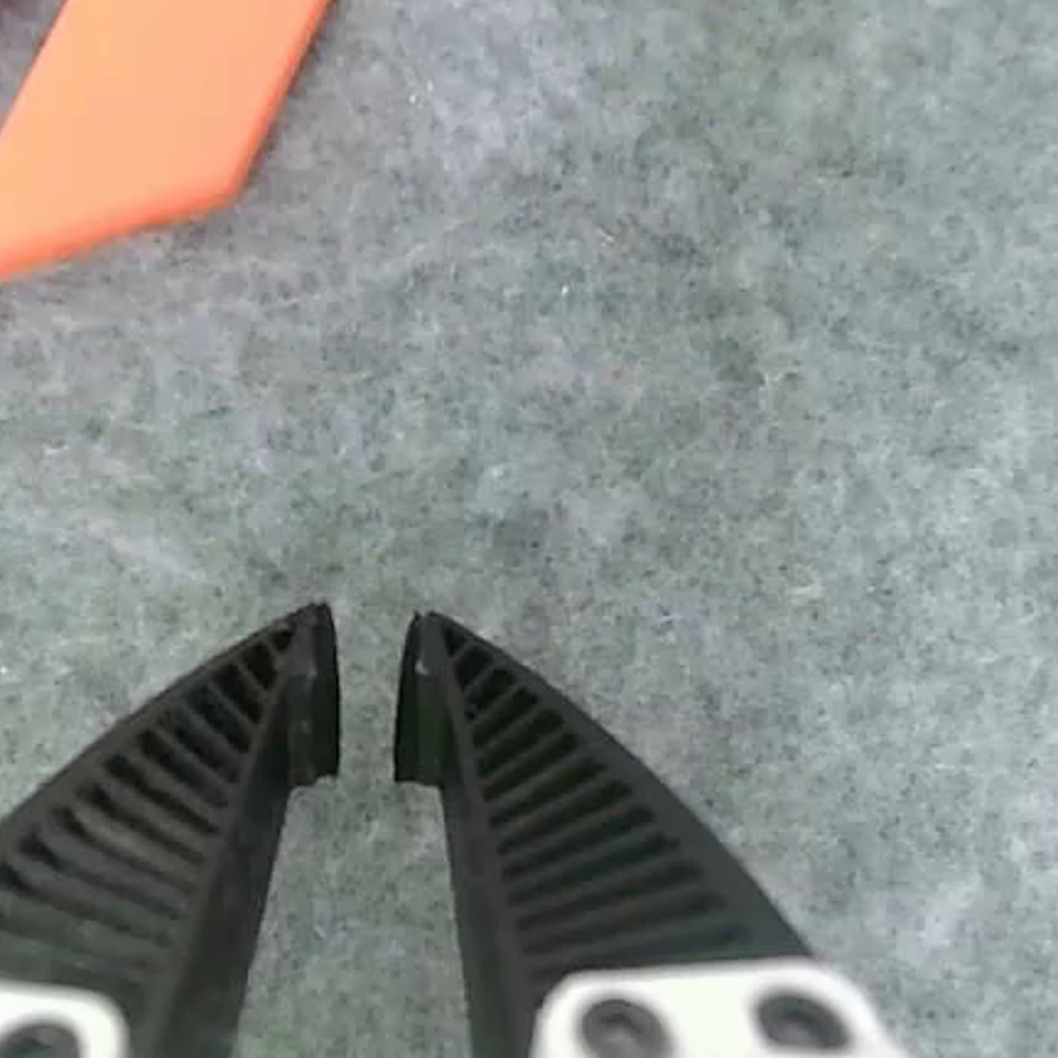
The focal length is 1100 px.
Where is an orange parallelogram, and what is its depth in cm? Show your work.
Pixel: (141, 119)
Opposite edges: (53, 30), (263, 136)
Size in pixels = √((263 − 53)² + (136 − 30)²) = 235 px
True size ≈ 2.6 cm
Distance = focal length × true size / size in pixels = 1100 × 2.6 / 235 = 12.2 cm
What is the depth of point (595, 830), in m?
0.094
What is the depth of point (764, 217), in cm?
14.8
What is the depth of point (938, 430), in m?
0.149
